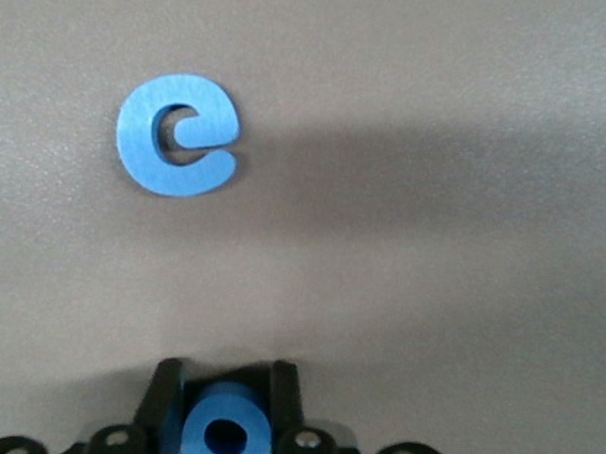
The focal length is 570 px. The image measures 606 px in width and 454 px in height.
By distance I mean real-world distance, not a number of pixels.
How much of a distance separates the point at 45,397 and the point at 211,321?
0.051 m

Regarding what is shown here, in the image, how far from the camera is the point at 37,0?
0.143 metres

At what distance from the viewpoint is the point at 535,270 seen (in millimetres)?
162

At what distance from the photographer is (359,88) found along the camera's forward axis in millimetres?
153

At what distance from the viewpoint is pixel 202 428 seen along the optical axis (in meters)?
0.150

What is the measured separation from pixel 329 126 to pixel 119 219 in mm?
63

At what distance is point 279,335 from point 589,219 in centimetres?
9.1

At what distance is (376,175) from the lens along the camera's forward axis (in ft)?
0.511

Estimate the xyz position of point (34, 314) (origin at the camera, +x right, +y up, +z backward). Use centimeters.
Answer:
(-7.4, -2.4, -15.2)

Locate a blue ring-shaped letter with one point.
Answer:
(224, 434)

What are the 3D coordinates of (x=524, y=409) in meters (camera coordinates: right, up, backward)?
(0.062, -0.051, -0.166)

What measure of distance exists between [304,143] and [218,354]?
63 mm

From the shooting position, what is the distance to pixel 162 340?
0.156m

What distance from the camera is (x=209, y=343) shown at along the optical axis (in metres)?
0.157

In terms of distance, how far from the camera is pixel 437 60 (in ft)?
0.504

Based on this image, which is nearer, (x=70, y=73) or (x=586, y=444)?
(x=70, y=73)
